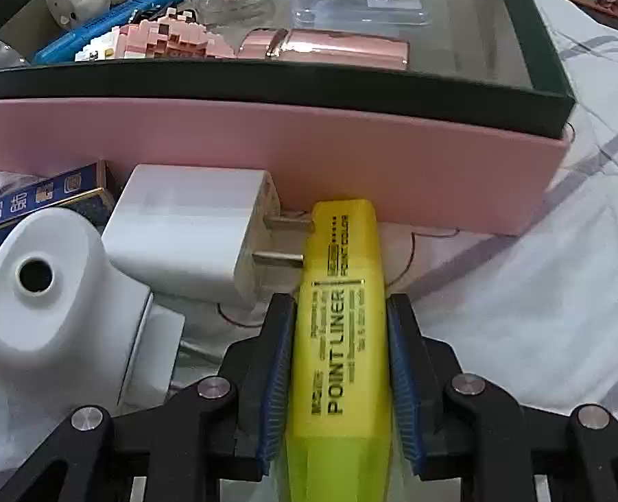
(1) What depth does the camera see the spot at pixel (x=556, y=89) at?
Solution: It's 9.4 centimeters away.
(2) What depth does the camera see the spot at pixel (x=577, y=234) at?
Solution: It's 12.9 centimeters away.
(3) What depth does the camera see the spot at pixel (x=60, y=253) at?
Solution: It's 9.2 centimeters away.
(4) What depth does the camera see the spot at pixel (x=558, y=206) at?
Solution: It's 13.5 centimeters away.
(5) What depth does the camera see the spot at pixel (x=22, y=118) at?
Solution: It's 12.8 centimeters away.
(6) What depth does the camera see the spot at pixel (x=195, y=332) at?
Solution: It's 12.3 centimeters away.
